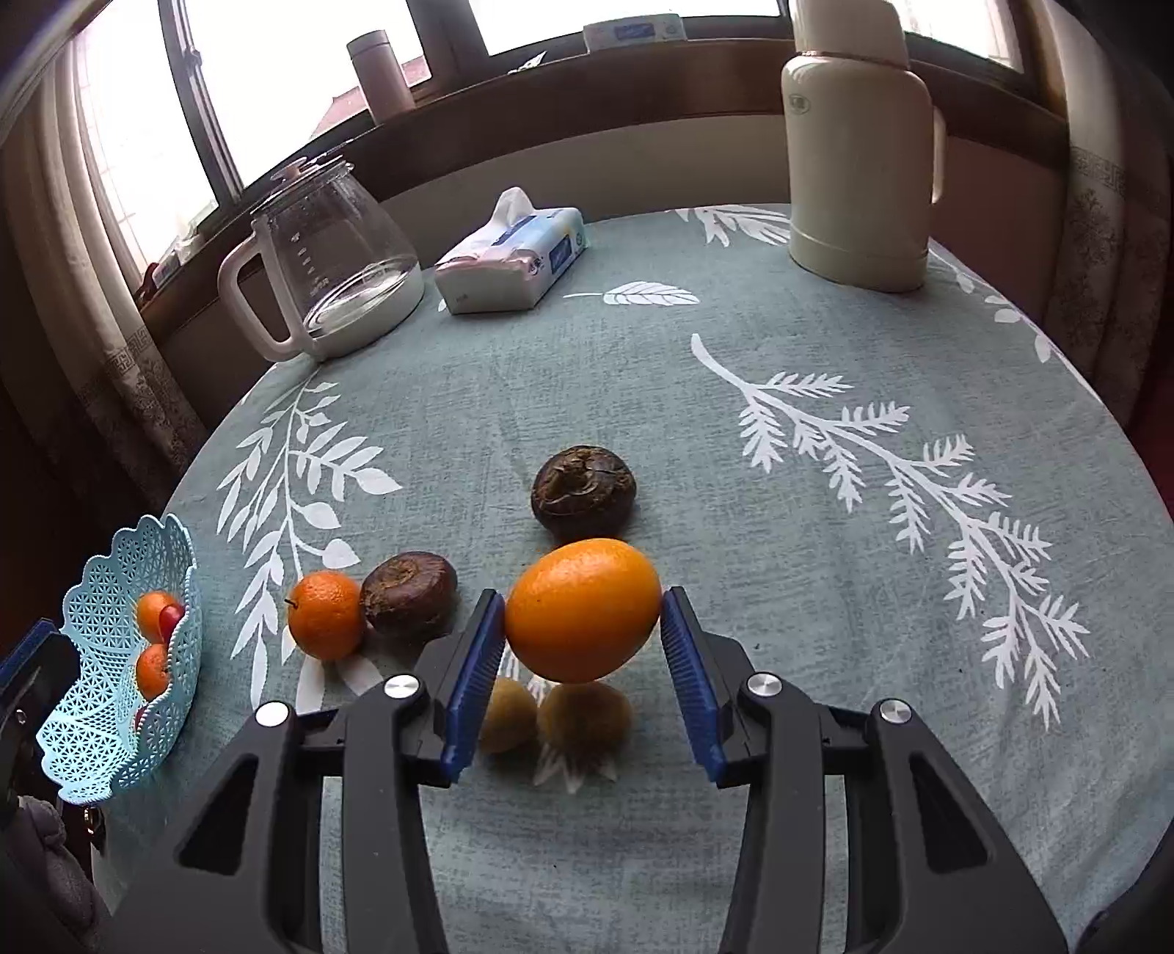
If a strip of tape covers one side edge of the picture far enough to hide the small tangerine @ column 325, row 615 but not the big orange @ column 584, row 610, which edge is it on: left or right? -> left
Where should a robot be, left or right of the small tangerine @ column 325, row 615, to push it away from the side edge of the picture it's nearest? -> left
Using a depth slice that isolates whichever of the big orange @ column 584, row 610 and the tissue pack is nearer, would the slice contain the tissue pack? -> no
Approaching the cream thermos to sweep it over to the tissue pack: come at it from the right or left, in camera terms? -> right
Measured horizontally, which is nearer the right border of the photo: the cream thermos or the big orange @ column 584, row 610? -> the cream thermos
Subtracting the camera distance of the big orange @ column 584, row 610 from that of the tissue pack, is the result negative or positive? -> positive
